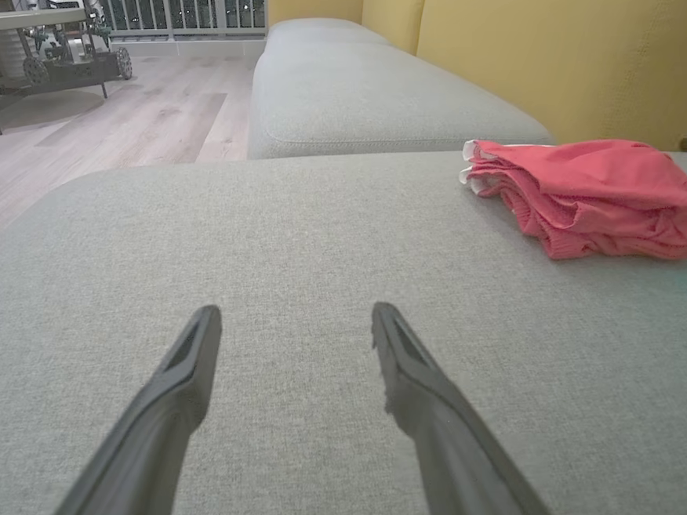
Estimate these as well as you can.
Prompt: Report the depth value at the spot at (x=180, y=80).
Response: About 263.4 centimetres

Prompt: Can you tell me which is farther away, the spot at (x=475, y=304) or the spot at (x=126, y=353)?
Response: The spot at (x=475, y=304)

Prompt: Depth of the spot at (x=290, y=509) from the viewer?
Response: About 16.1 centimetres

